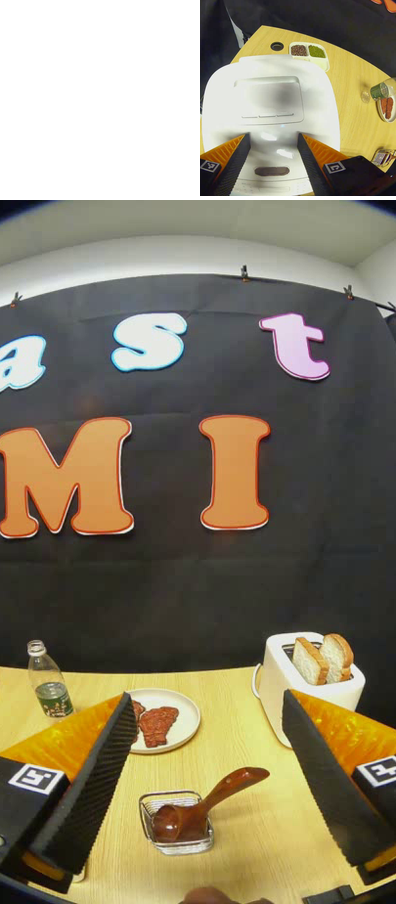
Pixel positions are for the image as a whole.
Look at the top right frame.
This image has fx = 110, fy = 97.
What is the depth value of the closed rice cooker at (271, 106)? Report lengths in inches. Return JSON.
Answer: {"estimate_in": 6.2}
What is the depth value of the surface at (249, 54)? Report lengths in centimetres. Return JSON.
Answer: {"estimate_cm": 40.1}
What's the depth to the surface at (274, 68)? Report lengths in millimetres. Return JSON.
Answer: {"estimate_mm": 175}
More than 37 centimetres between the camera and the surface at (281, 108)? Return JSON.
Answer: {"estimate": false}
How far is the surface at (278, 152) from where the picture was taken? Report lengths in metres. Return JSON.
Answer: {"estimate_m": 0.141}
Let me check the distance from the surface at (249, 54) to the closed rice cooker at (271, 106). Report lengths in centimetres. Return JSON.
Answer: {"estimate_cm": 36.5}
